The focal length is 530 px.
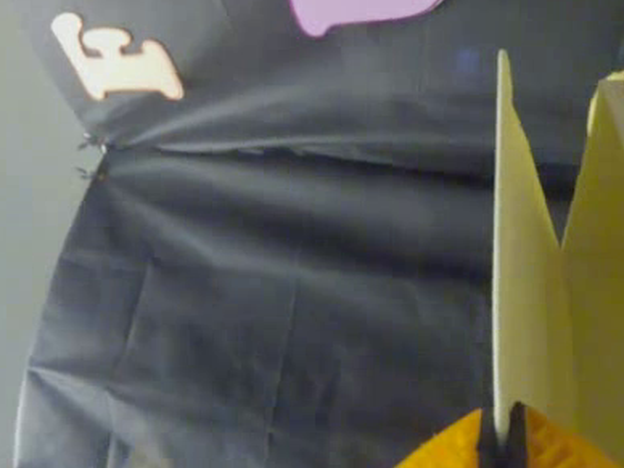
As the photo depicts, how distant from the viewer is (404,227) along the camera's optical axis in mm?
1067

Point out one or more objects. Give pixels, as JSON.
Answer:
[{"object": "box lid", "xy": [521, 254]}]

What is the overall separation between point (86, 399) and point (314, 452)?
595mm

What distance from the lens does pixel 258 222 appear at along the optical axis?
47.83 inches

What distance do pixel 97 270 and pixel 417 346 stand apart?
86.9 cm

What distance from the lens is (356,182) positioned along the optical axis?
1.147 metres

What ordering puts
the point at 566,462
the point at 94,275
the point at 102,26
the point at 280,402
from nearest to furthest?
the point at 566,462 < the point at 280,402 < the point at 102,26 < the point at 94,275

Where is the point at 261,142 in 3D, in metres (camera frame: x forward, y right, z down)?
(1.331, -0.137, -0.259)

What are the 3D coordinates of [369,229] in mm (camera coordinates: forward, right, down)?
(1105, 119, -12)

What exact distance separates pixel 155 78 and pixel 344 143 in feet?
1.709

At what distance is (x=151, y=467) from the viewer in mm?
962

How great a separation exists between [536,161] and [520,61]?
0.861ft

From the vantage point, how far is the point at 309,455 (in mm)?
868

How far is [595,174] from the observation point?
320 millimetres

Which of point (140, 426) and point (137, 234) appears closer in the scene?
point (140, 426)

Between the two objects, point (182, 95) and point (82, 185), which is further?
point (82, 185)

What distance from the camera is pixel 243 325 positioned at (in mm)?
1071

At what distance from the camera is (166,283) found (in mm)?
1207
